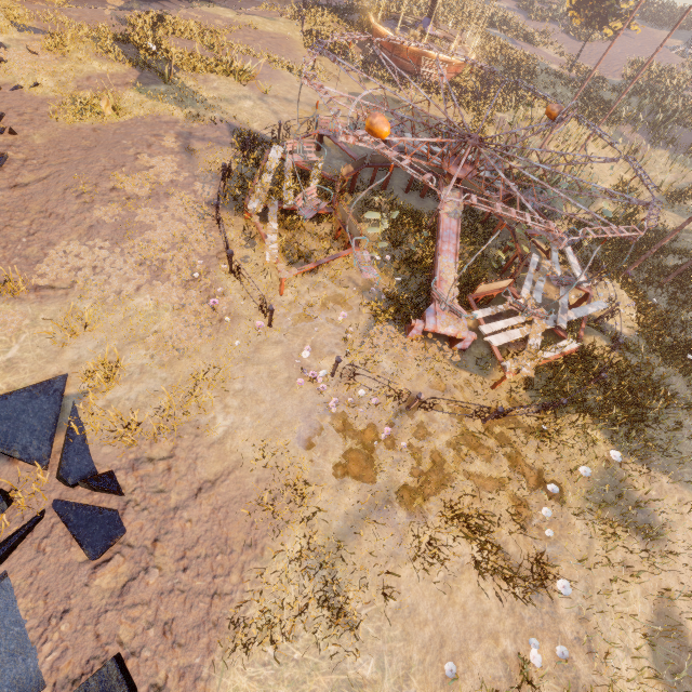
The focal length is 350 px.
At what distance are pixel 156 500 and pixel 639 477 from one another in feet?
35.4

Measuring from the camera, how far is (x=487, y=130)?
21062mm

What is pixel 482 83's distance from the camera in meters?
26.4

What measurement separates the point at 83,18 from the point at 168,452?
821 inches

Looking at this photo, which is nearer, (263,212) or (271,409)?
(271,409)

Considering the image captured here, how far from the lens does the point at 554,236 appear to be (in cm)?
701

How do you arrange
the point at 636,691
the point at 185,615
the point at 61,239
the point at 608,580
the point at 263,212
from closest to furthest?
1. the point at 185,615
2. the point at 636,691
3. the point at 608,580
4. the point at 61,239
5. the point at 263,212

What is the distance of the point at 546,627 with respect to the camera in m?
6.48

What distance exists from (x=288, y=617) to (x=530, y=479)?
5938 mm

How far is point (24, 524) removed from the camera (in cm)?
557

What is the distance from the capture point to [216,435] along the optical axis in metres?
6.81

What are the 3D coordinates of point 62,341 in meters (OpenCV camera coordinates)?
(-6.08, -0.10, 7.41)

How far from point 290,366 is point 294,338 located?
790 mm

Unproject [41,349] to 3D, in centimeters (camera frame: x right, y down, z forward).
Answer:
(-635, 8, 722)

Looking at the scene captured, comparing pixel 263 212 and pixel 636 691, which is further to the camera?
pixel 263 212

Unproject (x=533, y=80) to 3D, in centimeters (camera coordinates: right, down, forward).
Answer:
(1493, -2112, 2753)

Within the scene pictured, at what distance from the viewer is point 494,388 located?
9.28m

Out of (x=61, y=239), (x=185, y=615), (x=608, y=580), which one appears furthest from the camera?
(x=61, y=239)

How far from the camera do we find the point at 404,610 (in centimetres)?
596

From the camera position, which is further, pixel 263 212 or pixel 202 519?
pixel 263 212

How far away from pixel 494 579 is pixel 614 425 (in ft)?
17.6

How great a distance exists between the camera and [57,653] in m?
4.90

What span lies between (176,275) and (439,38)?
28.9 meters
